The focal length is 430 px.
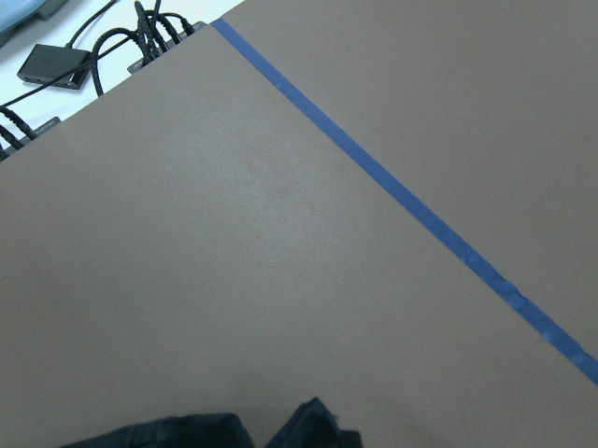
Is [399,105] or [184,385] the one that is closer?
[184,385]

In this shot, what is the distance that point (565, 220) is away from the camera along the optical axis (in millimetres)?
242

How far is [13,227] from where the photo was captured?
0.275 metres

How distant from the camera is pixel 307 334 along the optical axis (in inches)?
9.08

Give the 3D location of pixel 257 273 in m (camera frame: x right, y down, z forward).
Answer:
(-0.025, 0.029, 0.247)

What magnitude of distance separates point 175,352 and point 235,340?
0.109 feet

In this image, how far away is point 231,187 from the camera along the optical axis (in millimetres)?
273

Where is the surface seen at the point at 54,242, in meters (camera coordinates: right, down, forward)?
(-0.152, 0.012, 0.268)

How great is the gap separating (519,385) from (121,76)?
0.447 meters

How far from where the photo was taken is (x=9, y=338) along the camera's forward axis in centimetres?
24.3

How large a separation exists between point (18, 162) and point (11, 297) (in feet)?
0.319

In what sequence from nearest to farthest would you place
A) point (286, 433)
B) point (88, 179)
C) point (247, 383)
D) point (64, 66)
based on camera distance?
point (286, 433) → point (247, 383) → point (88, 179) → point (64, 66)

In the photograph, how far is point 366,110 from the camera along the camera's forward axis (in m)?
0.286

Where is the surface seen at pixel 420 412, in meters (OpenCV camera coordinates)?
(0.059, 0.092, 0.210)

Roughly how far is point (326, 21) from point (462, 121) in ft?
0.426

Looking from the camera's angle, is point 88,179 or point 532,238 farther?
point 88,179

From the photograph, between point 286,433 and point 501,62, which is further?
point 501,62

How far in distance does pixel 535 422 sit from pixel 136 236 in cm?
23.6

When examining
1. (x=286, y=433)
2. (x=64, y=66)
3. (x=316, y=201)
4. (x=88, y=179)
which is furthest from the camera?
(x=64, y=66)

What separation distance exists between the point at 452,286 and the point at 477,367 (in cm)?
4.2

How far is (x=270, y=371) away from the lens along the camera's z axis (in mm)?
225

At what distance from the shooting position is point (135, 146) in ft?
0.959

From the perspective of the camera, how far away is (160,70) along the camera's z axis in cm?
31.8
